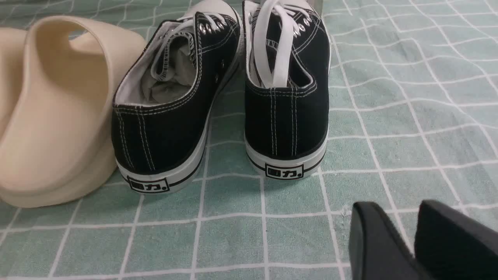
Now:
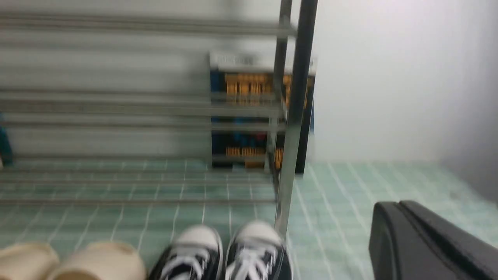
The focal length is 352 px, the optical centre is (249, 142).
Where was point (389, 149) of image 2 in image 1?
out of view
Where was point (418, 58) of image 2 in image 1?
out of view
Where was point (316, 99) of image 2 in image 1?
out of view
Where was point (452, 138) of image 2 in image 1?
out of view
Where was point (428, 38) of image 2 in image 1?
out of view
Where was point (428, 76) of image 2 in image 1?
out of view
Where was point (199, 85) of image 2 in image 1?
out of view
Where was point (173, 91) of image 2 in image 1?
out of view
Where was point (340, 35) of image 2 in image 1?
out of view
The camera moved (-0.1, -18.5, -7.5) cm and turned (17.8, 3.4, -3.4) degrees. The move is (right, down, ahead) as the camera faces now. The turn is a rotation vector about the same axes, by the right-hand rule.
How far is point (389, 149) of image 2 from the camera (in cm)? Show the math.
Same point in image 1: out of view, so can't triangulate
Depth by eye: about 85.8 cm
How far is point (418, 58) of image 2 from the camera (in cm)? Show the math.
Same point in image 1: out of view, so can't triangulate
Depth by eye: about 76.4 cm
